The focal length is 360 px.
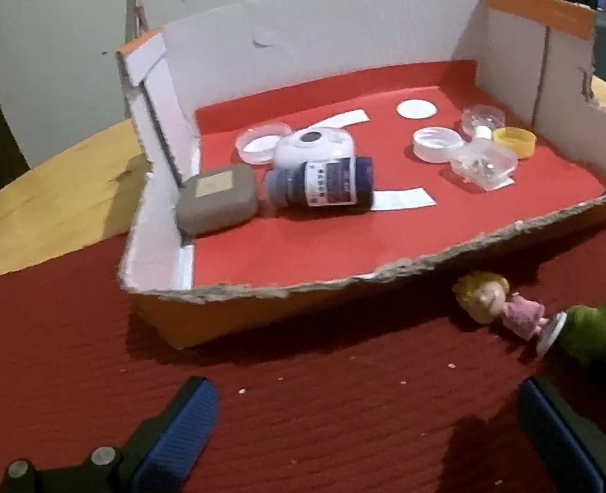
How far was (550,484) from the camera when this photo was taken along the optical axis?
8.9 cm

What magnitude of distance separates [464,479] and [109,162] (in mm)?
396

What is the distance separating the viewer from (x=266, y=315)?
0.461 ft

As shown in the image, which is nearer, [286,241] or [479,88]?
[286,241]

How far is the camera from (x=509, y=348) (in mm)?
137

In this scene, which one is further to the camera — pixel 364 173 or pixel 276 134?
pixel 276 134

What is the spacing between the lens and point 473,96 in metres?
0.285

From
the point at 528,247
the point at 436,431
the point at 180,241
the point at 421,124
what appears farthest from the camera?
the point at 421,124

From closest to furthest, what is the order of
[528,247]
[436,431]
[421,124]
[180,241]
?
[436,431] < [528,247] < [180,241] < [421,124]

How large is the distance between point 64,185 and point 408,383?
0.388 metres

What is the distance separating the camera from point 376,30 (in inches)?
10.75

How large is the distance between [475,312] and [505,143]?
14.0 cm

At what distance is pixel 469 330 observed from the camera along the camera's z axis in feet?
0.484

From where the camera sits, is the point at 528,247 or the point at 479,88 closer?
the point at 528,247

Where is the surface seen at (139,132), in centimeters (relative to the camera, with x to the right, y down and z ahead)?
(-9.2, -6.3, 18.1)

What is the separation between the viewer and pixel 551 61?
197 mm

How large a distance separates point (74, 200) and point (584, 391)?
40.8 centimetres

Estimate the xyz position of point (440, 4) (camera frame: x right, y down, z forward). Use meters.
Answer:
(0.111, -0.221, 0.258)

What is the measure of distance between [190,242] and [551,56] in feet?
0.921

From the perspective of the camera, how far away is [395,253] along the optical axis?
6.99 inches

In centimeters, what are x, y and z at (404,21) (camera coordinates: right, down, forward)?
(8.0, -20.1, 26.8)

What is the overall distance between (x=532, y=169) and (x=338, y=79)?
17.9cm

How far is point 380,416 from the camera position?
12.8 centimetres
